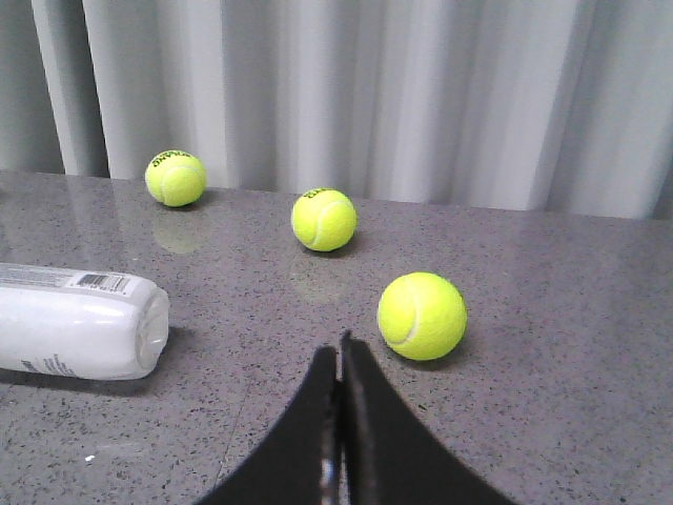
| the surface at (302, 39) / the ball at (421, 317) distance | 0.39 meters |
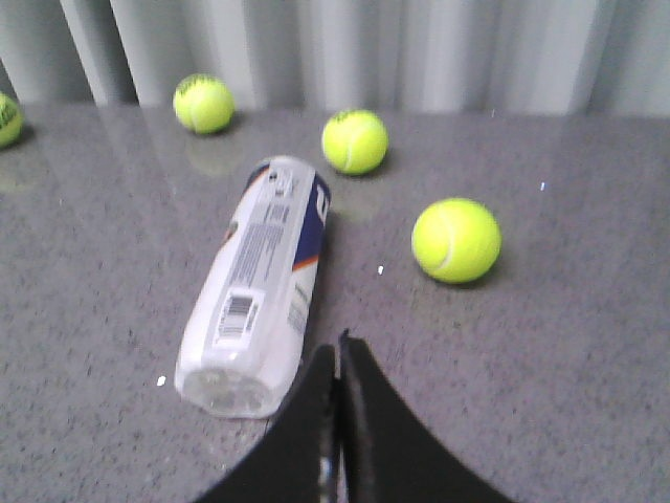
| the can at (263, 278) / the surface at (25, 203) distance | 0.33 meters |
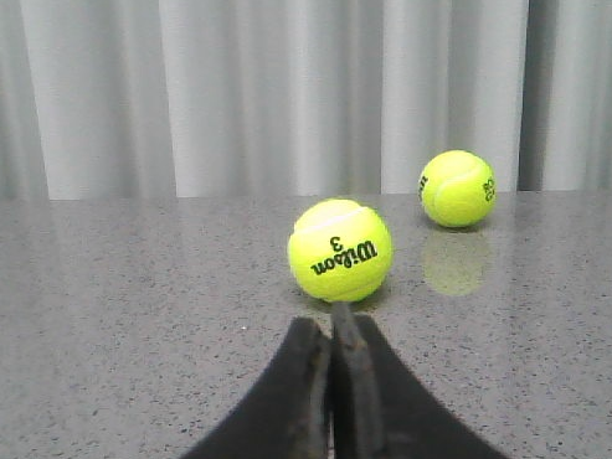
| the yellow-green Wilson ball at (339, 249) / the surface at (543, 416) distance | 0.15 meters |
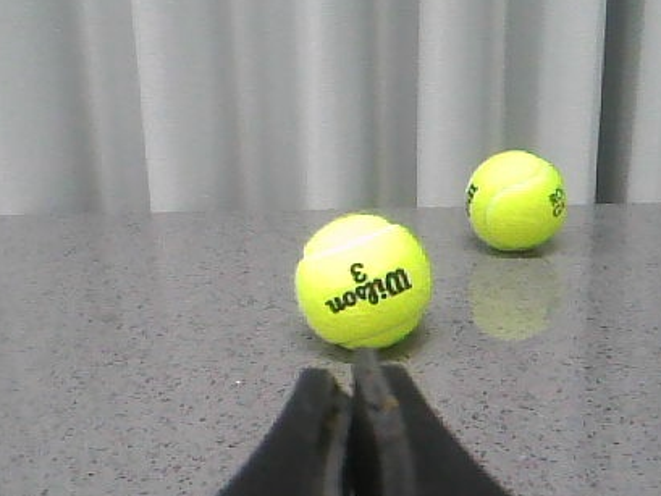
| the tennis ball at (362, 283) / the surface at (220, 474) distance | 0.11 meters |
